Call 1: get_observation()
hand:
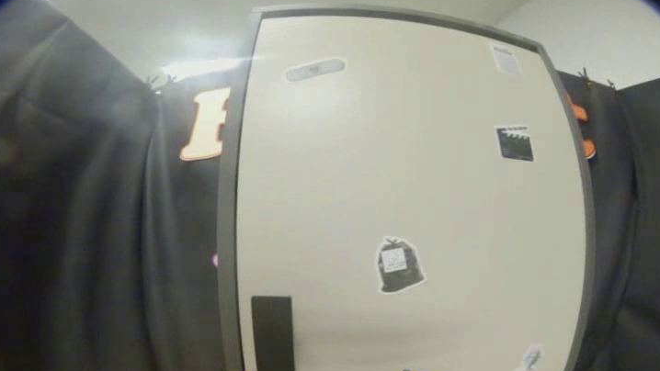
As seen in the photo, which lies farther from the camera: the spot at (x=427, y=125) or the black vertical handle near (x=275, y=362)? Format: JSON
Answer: {"value": "spot at (x=427, y=125)"}
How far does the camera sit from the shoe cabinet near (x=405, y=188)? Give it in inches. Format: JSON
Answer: {"value_in": 8.9}
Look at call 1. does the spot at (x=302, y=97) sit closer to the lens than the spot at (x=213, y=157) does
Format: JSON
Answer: {"value": true}
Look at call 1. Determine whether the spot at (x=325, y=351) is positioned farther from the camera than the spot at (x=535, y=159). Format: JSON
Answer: {"value": false}
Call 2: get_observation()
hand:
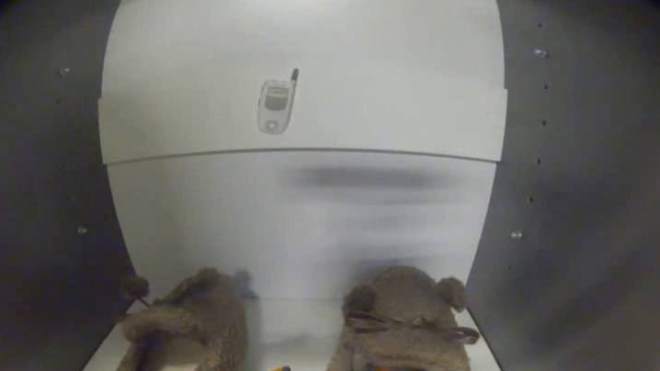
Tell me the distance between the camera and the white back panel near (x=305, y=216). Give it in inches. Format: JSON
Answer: {"value_in": 10.0}
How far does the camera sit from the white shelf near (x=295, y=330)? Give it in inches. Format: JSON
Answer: {"value_in": 9.0}
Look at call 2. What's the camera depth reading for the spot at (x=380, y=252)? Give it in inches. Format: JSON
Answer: {"value_in": 10.3}
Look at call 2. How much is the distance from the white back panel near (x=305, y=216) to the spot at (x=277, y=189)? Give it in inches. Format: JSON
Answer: {"value_in": 1.4}
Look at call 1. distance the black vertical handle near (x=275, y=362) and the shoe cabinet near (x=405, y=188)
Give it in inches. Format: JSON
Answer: {"value_in": 7.1}
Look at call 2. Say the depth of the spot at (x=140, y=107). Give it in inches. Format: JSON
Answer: {"value_in": 8.9}
